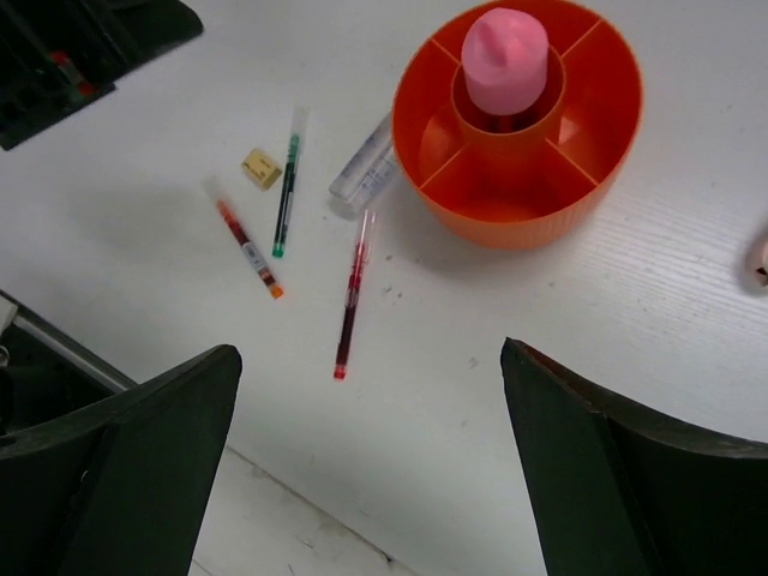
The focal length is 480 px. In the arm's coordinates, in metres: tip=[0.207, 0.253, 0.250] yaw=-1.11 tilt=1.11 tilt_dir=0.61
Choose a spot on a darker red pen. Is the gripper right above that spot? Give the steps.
Darker red pen: pixel (351, 306)
Going straight down, the gripper lands at: (467, 377)
Gap right in the picture ~ -0.091 m
Gap up in the picture ~ 0.059 m
Picture right, in the arm's axes = (cos(yaw), sin(yaw)) = (cos(-1.11), sin(-1.11)) = (0.445, -0.896)
Picture up, in the arm's axes = (-sin(yaw), cos(yaw)) = (0.896, 0.445)
Move = gap right * picture right + gap up * picture up = -0.091 * (0.445, -0.896) + 0.059 * (0.896, 0.445) = (0.012, 0.108) m
Target = tip + move = (0.207, 0.253) + (0.012, 0.108) = (0.219, 0.361) m
Distance to move = sqrt(0.012**2 + 0.108**2) = 0.109 m
Lined up (within 0.02 m)? 0.109 >= 0.02, so no
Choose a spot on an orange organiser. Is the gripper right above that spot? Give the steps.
Orange organiser: pixel (528, 222)
Going straight down, the gripper lands at: (467, 377)
Gap right in the picture ~ 0.052 m
Gap up in the picture ~ 0.082 m
Picture right, in the arm's axes = (cos(yaw), sin(yaw)) = (cos(-1.11), sin(-1.11)) = (0.445, -0.896)
Picture up, in the arm's axes = (-sin(yaw), cos(yaw)) = (0.896, 0.445)
Move = gap right * picture right + gap up * picture up = 0.052 * (0.445, -0.896) + 0.082 * (0.896, 0.445) = (0.097, -0.010) m
Target = tip + move = (0.207, 0.253) + (0.097, -0.010) = (0.304, 0.243) m
Distance to move = sqrt(0.097**2 + (-0.010)**2) = 0.098 m
Lined up (within 0.02 m)? 0.098 >= 0.02, so no
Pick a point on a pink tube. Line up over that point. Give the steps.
Pink tube: pixel (505, 60)
Going straight down, the gripper lands at: (467, 377)
Gap right in the picture ~ 0.047 m
Gap up in the picture ~ 0.142 m
Picture right, in the arm's axes = (cos(yaw), sin(yaw)) = (cos(-1.11), sin(-1.11)) = (0.445, -0.896)
Picture up, in the arm's axes = (-sin(yaw), cos(yaw)) = (0.896, 0.445)
Move = gap right * picture right + gap up * picture up = 0.047 * (0.445, -0.896) + 0.142 * (0.896, 0.445) = (0.148, 0.021) m
Target = tip + move = (0.207, 0.253) + (0.148, 0.021) = (0.355, 0.274) m
Distance to move = sqrt(0.148**2 + 0.021**2) = 0.149 m
Lined up before the move (within 0.02 m)? 0.149 >= 0.02, so no
